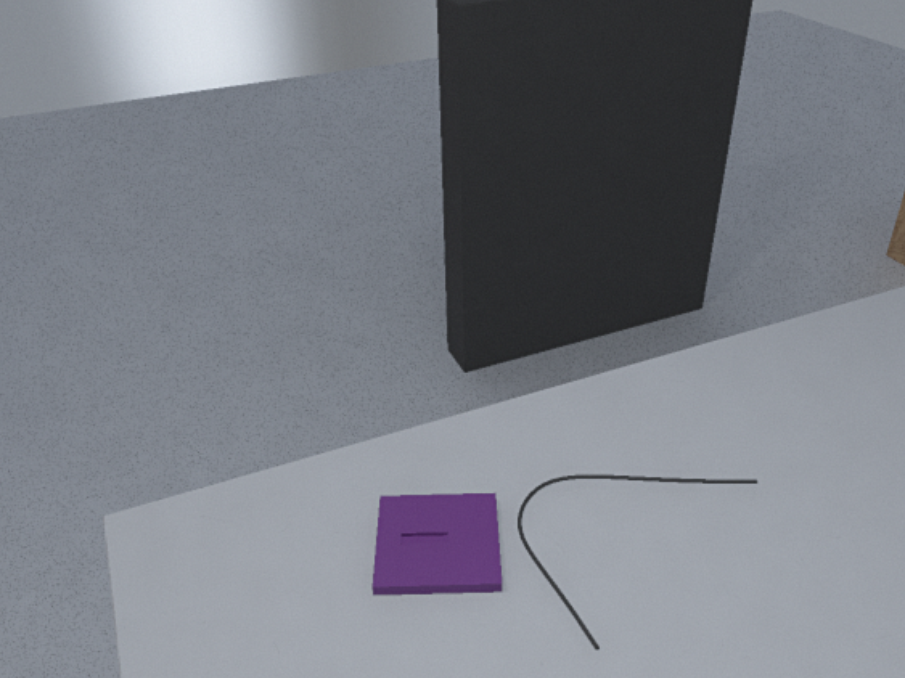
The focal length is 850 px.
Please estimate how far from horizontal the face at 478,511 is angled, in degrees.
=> 0 deg.
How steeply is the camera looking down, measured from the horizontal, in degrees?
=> 34 deg.
